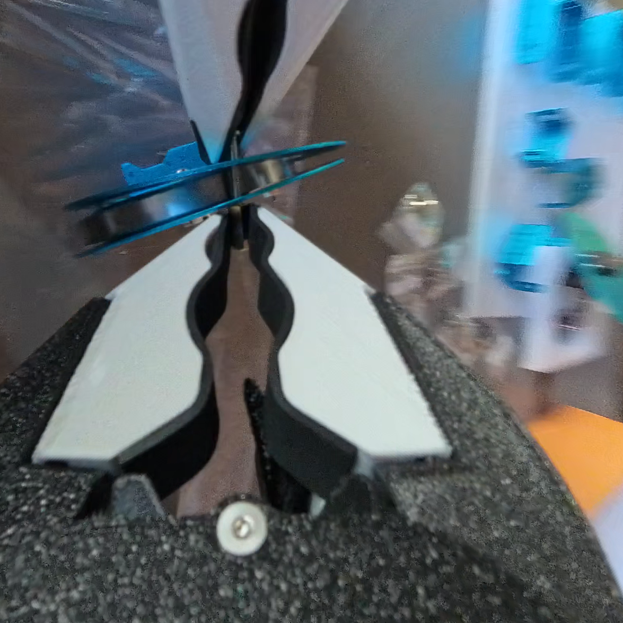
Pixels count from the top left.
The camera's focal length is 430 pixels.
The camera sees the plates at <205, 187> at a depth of 4.9 inches.
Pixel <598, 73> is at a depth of 16.5 inches.
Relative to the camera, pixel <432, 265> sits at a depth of 14.3 inches.
